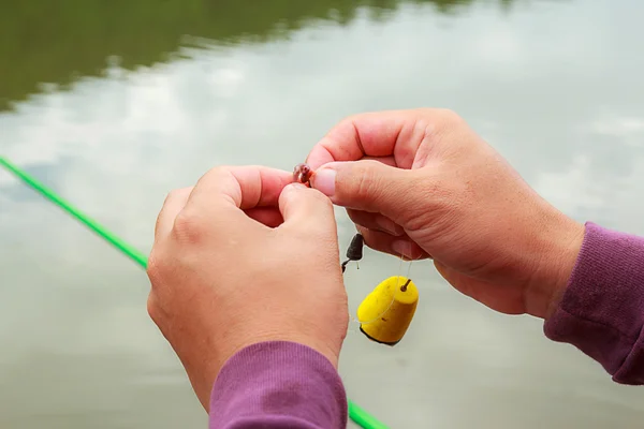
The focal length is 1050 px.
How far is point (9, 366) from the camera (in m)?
0.74
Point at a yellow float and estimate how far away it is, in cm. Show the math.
Pixel: (389, 310)
Edge pixels: (370, 339), (407, 278)
Apparent size = √((407 − 370)² + (339 − 278)²) = 71 px
Physical size ≈ 4.0 cm
Distance from the camera = focal length × physical size ÷ apparent size = 1050 × 4.0 ÷ 71 = 59.2 cm
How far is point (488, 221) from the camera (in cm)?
51.5
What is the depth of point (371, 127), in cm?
57.1
